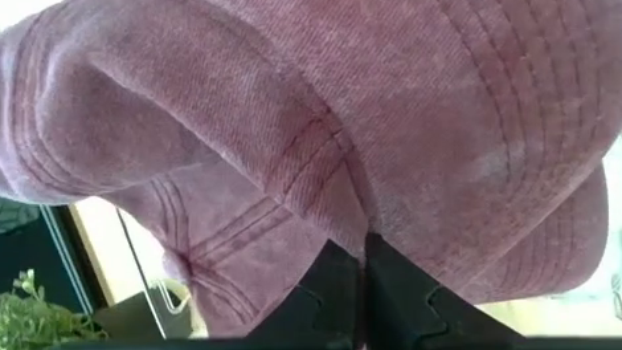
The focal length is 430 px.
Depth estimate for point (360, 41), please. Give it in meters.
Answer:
0.104
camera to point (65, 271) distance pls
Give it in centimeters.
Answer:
50.6
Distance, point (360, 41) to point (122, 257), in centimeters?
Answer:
43.4
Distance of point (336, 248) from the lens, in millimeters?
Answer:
94
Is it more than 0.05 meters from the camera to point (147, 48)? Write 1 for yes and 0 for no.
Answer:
1
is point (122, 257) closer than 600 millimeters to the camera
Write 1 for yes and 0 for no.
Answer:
1
